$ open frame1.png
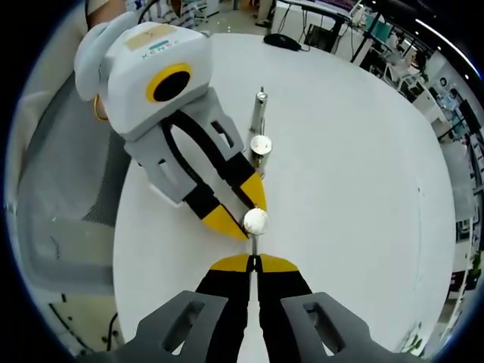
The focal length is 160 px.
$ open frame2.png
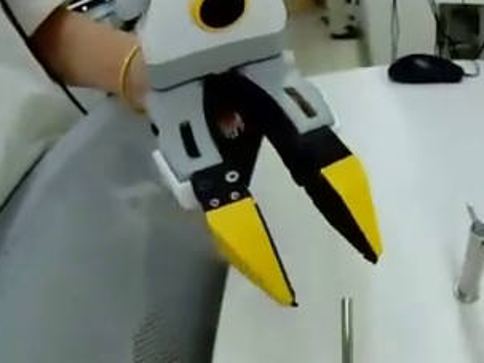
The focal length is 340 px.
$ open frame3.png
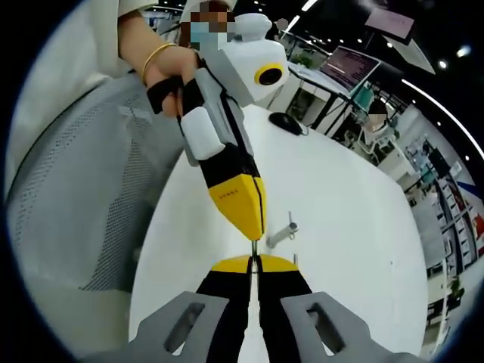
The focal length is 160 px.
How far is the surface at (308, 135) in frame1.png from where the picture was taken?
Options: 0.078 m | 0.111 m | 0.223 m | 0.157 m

0.223 m

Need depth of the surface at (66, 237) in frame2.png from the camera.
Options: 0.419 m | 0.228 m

0.228 m

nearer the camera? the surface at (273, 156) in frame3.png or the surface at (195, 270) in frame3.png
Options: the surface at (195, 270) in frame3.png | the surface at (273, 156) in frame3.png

the surface at (195, 270) in frame3.png

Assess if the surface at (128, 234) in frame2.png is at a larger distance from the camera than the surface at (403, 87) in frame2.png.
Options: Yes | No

No

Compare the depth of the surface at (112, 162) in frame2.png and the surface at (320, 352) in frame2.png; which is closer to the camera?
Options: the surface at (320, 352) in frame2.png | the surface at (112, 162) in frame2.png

the surface at (320, 352) in frame2.png

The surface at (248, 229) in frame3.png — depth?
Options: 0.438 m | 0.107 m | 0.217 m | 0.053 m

0.107 m

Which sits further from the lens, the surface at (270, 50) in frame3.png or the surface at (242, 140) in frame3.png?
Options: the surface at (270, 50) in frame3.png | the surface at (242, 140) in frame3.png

the surface at (242, 140) in frame3.png

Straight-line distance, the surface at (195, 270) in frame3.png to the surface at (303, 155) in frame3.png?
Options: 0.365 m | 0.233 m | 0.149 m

0.365 m

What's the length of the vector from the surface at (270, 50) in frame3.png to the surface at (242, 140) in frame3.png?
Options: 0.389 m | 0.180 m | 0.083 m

0.083 m

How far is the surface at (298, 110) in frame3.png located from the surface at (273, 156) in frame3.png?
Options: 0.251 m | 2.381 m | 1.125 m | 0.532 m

2.381 m

